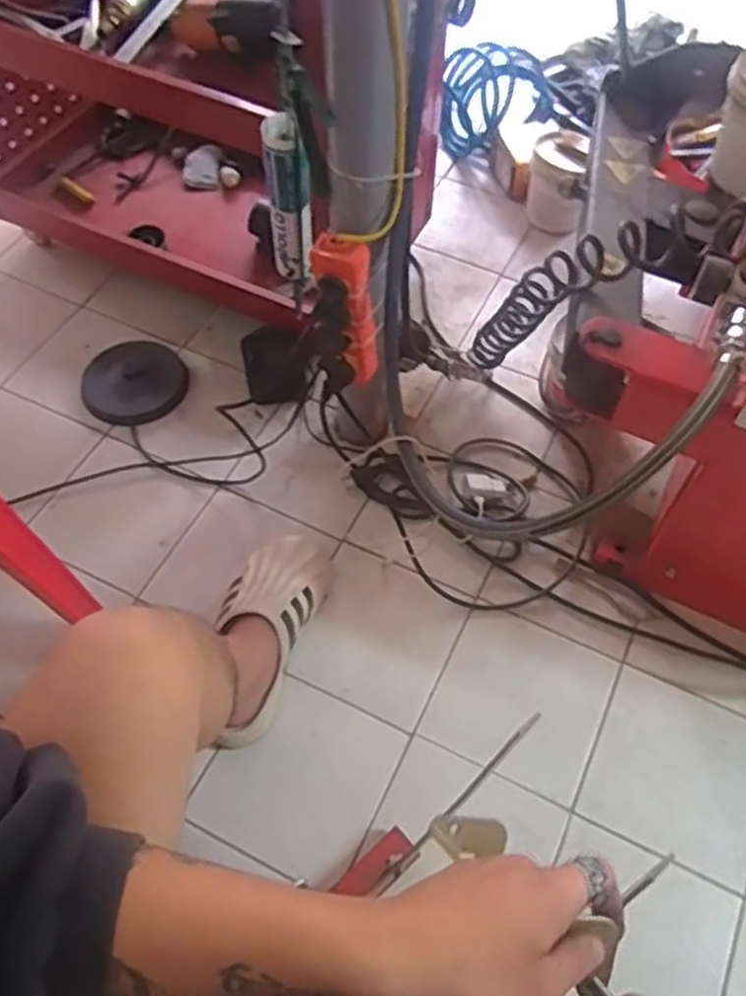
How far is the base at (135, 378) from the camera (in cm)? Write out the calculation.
Opposite edges: (80, 383), (189, 383)
Real span ≈ 17.4 cm
Span in the image = 189 - 80 = 109 px
Focal length ≈ 770 px
Depth = focal length · real span / span in the image = 770 · 17.4 / 109 = 122.9 cm
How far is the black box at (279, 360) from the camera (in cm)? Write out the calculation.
Opposite edges: (274, 325), (274, 405)
Real span ≈ 13.0 cm
Span in the image = 405 - 325 = 80 px
Depth = focal length · real span / span in the image = 770 · 13.0 / 80 = 125.1 cm
